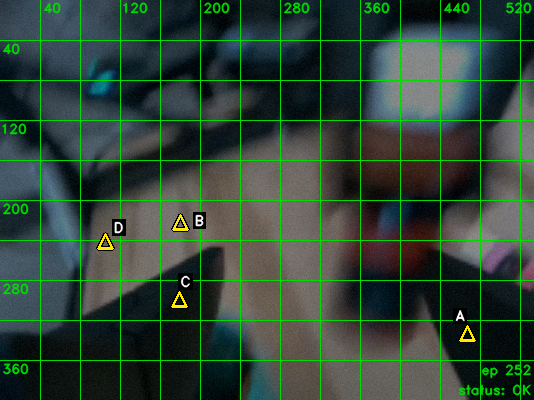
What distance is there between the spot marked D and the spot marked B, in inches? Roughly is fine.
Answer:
4
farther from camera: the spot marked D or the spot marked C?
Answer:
spot marked D
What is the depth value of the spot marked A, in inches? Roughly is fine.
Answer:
3
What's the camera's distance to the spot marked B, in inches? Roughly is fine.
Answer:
19
